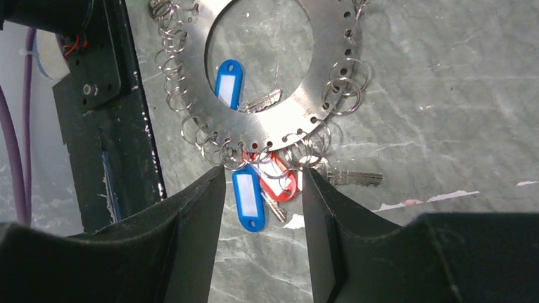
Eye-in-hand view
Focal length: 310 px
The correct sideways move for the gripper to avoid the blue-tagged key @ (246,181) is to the right.
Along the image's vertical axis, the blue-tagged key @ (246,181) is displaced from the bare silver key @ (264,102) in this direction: down.
